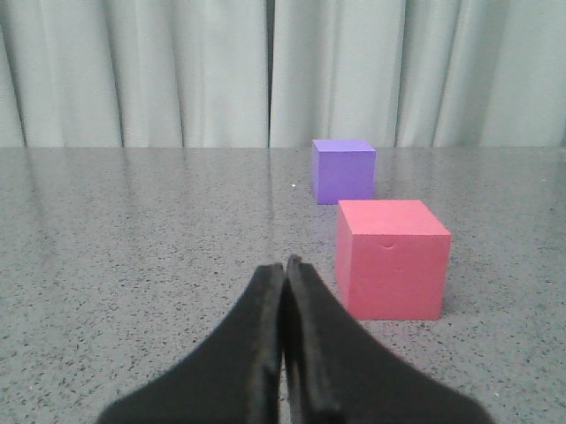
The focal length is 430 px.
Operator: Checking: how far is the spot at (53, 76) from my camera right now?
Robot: 67.7 cm
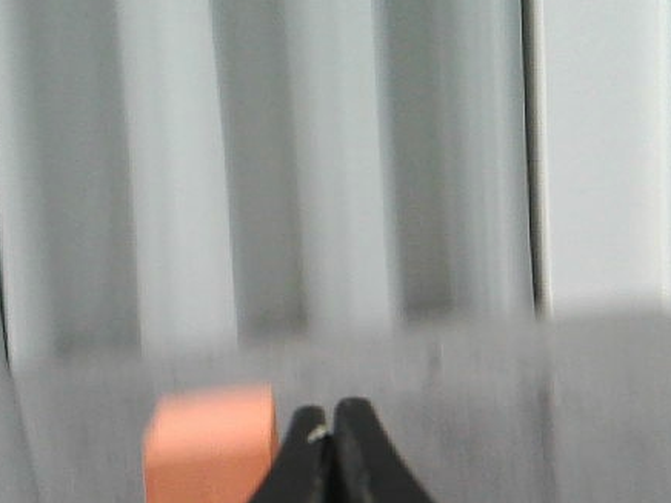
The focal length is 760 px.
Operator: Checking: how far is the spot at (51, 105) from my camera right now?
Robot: 71.1 cm
